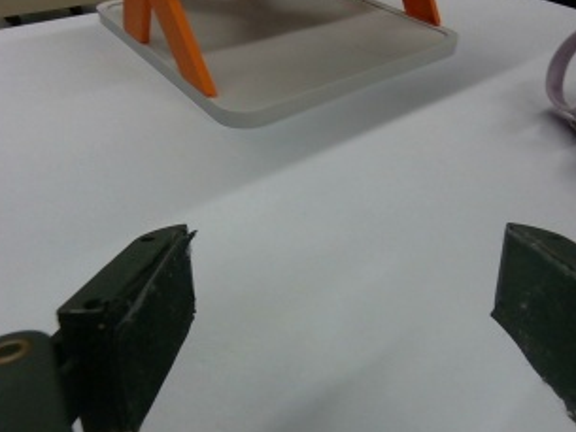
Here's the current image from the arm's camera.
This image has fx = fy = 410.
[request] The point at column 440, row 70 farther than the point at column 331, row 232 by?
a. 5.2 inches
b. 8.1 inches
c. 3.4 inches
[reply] a.
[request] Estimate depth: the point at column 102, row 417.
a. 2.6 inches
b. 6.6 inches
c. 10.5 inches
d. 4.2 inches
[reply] a.
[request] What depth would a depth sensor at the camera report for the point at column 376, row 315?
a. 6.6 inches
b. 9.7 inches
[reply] a.
